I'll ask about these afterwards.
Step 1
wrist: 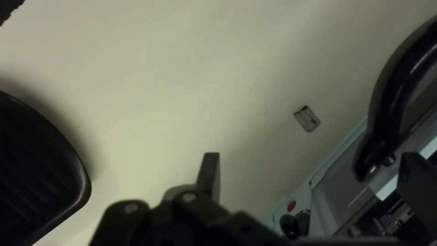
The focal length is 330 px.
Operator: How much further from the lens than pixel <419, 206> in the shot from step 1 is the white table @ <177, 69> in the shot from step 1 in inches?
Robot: 8.2
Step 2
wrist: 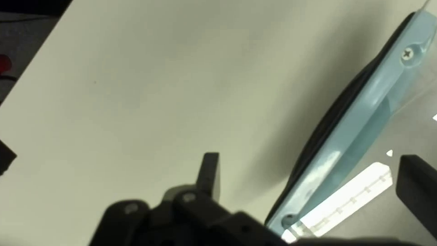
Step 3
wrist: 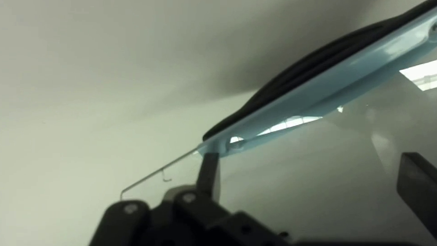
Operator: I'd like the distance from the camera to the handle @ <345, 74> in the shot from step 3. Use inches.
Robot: 5.1
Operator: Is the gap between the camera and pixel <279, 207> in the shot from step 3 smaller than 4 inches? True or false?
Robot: False.
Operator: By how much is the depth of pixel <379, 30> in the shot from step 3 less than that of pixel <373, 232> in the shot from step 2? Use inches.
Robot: 3.2
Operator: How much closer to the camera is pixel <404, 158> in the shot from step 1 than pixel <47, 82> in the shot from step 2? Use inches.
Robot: 3.9
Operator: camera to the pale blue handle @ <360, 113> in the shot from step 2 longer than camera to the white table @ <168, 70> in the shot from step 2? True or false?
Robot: False.
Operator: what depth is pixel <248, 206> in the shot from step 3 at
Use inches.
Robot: 9.4
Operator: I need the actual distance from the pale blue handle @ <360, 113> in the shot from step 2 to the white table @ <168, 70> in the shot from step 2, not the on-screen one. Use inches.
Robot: 5.0
